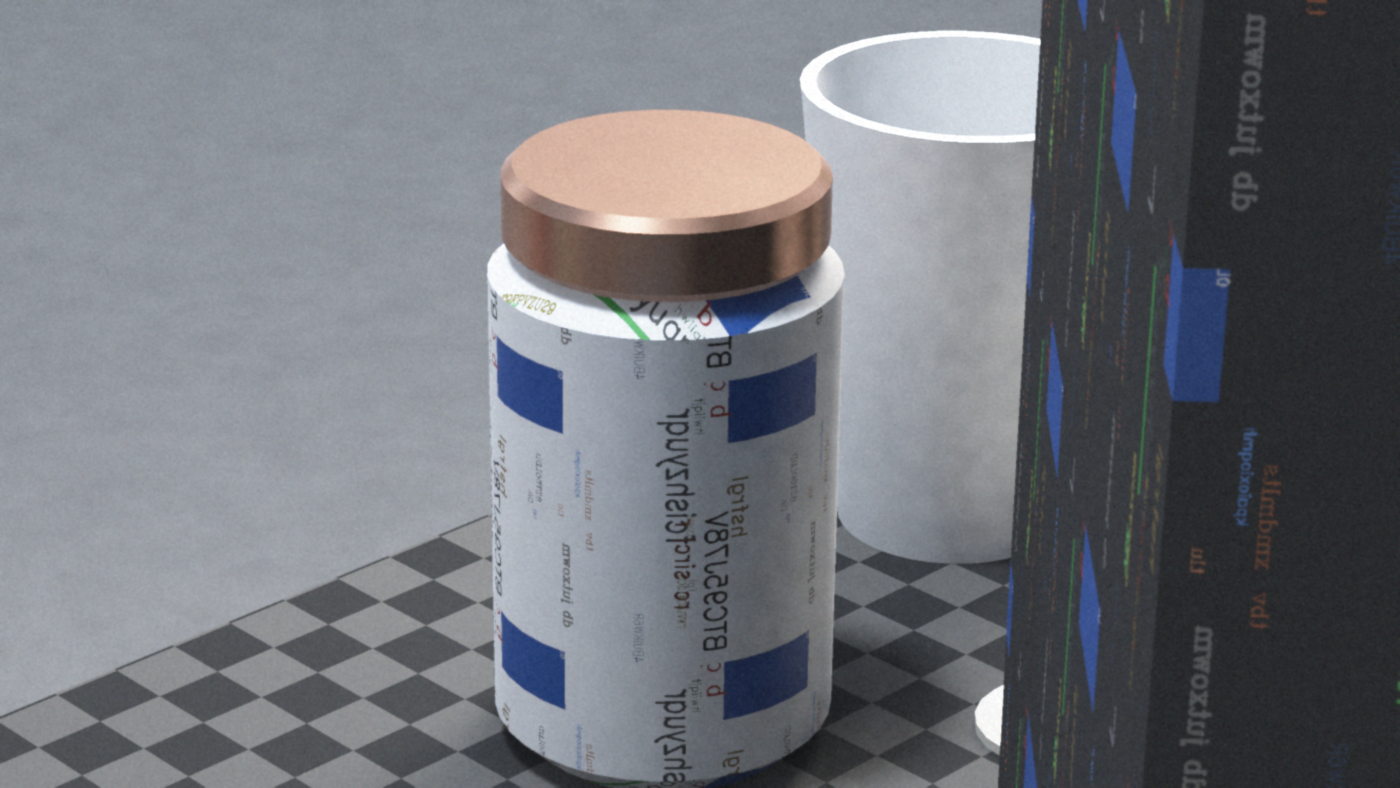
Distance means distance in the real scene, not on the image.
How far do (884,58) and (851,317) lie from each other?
0.060 metres

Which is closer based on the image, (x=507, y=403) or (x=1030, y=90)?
(x=507, y=403)

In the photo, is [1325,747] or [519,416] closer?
[1325,747]

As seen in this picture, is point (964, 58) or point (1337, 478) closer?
point (1337, 478)

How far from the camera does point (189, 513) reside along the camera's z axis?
278.7cm

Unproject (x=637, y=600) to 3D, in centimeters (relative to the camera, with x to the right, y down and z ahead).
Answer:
(-1.1, 3.6, 56.2)

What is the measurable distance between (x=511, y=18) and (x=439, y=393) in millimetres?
1125

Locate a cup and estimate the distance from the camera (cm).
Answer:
(929, 281), 63.5 cm

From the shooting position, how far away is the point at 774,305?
0.549m

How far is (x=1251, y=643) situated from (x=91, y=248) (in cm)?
307.1

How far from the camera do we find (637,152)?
0.566 m

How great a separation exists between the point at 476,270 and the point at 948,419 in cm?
265.9

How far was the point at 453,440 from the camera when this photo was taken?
2.925 metres

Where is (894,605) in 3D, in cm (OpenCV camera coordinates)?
(3.9, 4.2, 65.1)

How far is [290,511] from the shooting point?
2.792 m

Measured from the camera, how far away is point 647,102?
148.07 inches

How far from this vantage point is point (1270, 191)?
0.324m

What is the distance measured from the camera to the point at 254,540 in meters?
2.742
